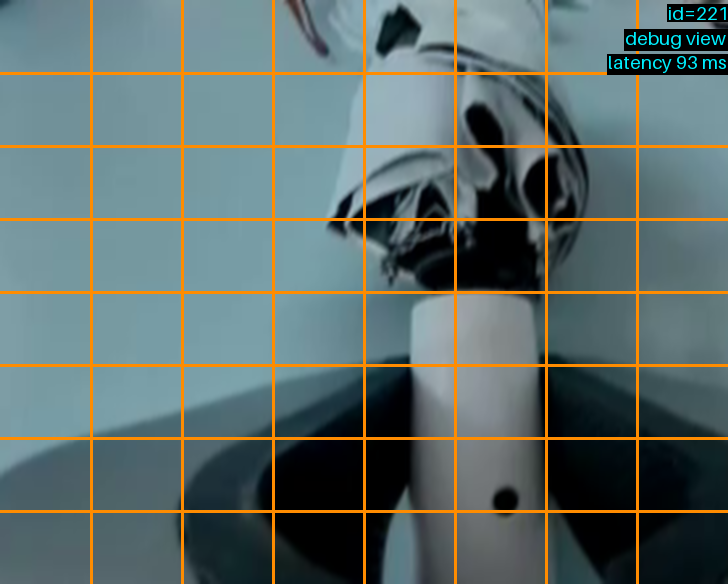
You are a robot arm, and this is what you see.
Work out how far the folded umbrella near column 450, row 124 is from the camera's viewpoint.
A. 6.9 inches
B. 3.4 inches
B

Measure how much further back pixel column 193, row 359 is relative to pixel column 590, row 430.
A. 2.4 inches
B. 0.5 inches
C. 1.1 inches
A

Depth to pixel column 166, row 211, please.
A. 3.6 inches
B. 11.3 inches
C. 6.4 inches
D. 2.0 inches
C

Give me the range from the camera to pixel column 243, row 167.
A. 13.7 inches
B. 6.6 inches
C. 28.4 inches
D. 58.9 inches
B

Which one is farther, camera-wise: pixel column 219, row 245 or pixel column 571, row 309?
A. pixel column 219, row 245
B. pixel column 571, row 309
A

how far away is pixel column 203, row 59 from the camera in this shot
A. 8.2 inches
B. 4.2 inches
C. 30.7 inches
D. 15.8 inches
A

